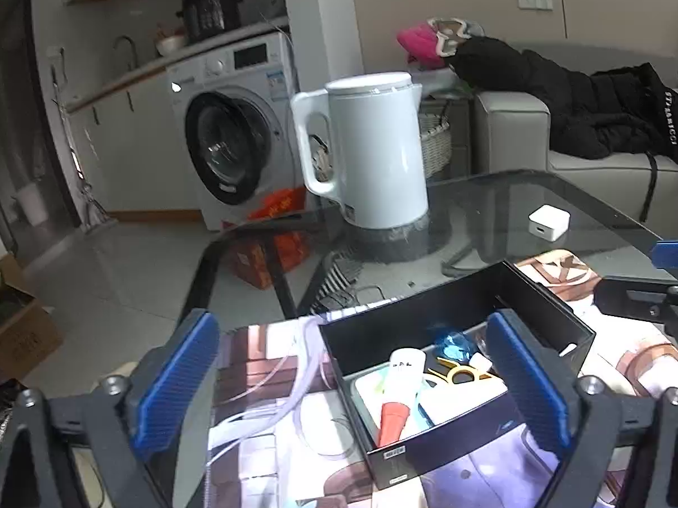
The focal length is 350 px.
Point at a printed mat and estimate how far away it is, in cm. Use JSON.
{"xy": [271, 409], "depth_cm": 25.9}
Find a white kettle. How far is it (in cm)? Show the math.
Location: (375, 156)
Opposite edges: (299, 158), (422, 148)
Span in pixels = √((422 - 299)² + (158 - 148)²) = 123 px
Real span ≈ 19.0 cm
Depth = focal length · real span / span in pixels = 350 · 19.0 / 123 = 54.1 cm
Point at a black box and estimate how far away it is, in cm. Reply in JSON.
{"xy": [541, 310], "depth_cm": 24.6}
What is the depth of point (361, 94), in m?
0.45
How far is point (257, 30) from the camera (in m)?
1.16
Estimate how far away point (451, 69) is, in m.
1.20
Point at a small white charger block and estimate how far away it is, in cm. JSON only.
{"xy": [549, 223], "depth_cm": 42.2}
